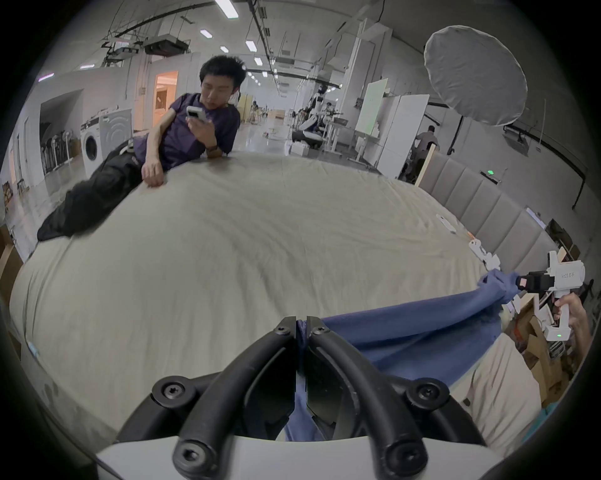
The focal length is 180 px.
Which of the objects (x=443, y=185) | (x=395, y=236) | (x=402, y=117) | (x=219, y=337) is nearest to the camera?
(x=219, y=337)

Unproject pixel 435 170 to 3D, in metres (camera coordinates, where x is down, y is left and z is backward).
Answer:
(-0.524, -1.006, -1.016)

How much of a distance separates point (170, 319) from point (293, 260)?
8.10 inches

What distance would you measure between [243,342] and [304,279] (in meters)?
0.128

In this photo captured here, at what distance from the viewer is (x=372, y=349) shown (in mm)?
166

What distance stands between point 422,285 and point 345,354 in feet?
1.111

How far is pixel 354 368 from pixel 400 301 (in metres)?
0.266

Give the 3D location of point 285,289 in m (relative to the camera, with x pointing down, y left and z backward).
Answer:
(0.070, 0.022, -0.247)

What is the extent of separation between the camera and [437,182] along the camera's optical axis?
1.015 metres

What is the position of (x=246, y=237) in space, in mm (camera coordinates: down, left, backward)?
(-7, 95, -303)

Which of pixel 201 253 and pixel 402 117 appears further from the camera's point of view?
pixel 402 117

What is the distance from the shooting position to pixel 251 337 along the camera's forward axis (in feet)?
0.616

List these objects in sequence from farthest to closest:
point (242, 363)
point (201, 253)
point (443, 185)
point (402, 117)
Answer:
point (402, 117), point (443, 185), point (201, 253), point (242, 363)

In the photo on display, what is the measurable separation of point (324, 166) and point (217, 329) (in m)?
0.660

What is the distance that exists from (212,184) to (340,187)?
375 mm

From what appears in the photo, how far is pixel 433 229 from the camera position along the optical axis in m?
0.515

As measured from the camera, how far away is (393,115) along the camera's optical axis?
2733 mm

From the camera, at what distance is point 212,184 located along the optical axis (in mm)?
404

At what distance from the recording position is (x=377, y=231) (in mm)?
403

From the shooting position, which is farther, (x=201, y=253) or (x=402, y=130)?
(x=402, y=130)

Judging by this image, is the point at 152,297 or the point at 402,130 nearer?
the point at 152,297

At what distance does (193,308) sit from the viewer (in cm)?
19.5

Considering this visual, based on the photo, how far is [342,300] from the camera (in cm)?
25.2
